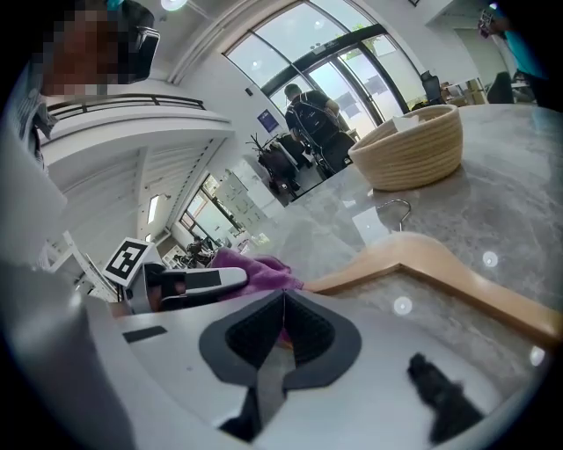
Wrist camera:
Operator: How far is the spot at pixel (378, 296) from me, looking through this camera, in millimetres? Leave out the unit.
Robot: 103
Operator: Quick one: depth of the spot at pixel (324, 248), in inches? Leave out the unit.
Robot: 8.5
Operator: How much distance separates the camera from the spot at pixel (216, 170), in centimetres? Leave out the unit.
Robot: 333.0
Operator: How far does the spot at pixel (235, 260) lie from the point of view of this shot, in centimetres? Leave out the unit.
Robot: 17.3
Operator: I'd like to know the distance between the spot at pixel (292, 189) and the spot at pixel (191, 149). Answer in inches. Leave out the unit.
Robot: 101.6
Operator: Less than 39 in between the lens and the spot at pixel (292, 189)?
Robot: no
